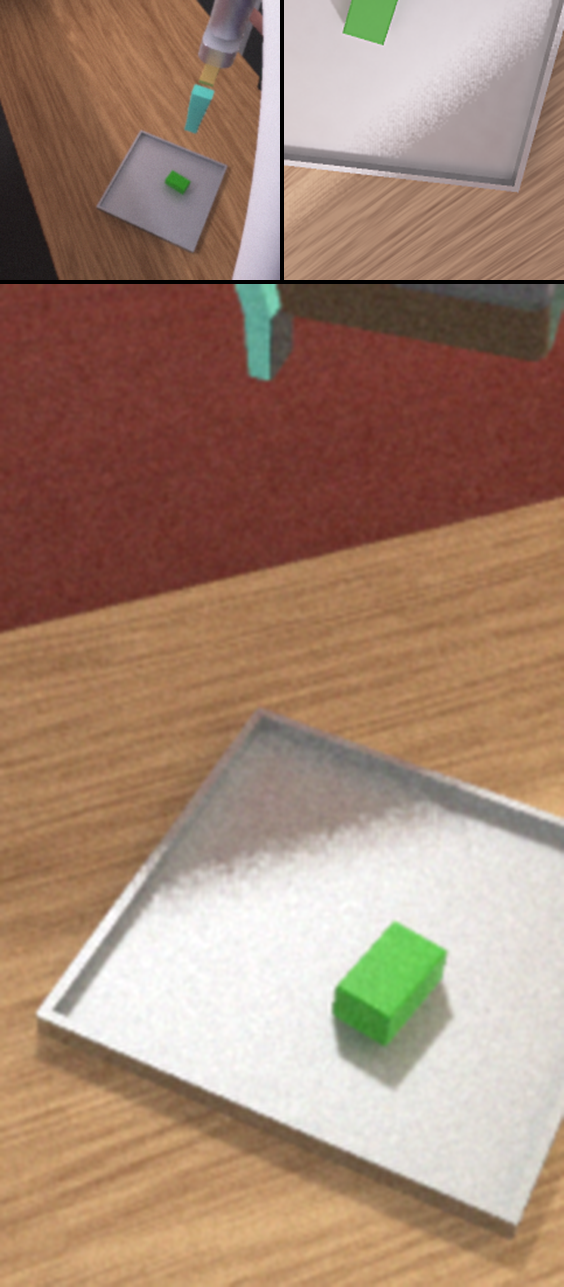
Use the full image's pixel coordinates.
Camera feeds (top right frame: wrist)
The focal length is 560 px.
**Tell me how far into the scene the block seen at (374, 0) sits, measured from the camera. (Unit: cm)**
35.5

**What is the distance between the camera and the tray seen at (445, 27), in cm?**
38.8

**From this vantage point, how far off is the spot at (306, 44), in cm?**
38.6

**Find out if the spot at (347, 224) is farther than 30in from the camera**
no

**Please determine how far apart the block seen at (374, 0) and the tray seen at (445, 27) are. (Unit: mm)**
58

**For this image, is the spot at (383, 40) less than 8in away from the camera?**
no

